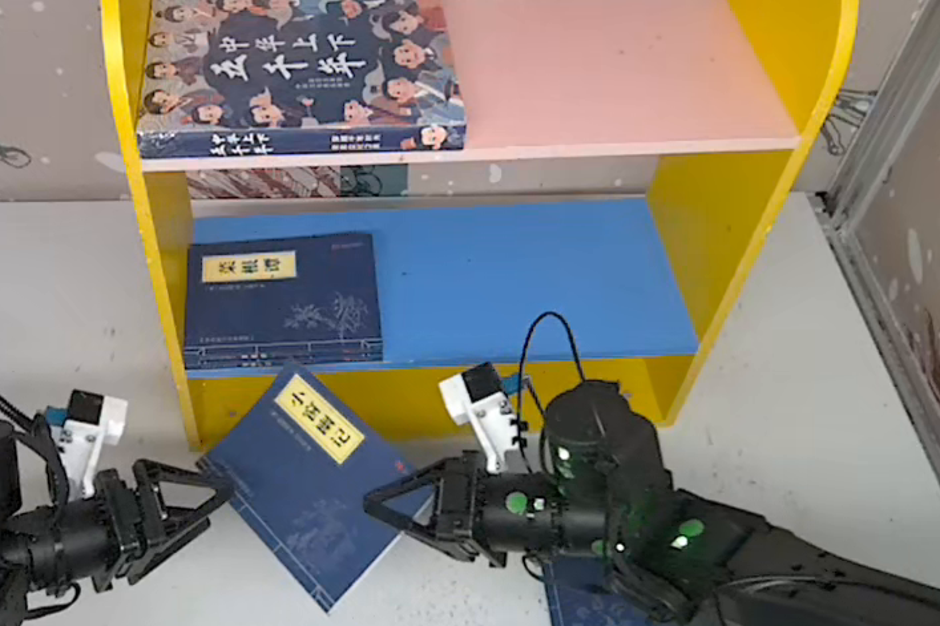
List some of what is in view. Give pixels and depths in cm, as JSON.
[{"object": "colourful illustrated thick book", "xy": [232, 72], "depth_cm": 72.3}, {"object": "blue book under colourful book", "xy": [267, 302], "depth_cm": 92.8}]
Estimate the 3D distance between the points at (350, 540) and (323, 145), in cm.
30.4
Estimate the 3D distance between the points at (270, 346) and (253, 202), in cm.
39.4
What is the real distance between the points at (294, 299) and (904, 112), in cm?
77.5
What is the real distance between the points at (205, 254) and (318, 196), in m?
0.32
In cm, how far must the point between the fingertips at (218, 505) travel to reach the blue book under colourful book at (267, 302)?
22.5
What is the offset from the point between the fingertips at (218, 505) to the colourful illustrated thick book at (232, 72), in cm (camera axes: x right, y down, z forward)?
1.6, -33.5, -5.0
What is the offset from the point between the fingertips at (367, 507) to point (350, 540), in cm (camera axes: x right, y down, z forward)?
-1.4, 2.4, -0.8
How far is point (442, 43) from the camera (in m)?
0.75
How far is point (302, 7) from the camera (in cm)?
77.5
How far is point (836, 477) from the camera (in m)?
0.99
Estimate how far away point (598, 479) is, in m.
0.63
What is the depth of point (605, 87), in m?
0.76
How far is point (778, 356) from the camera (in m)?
1.08
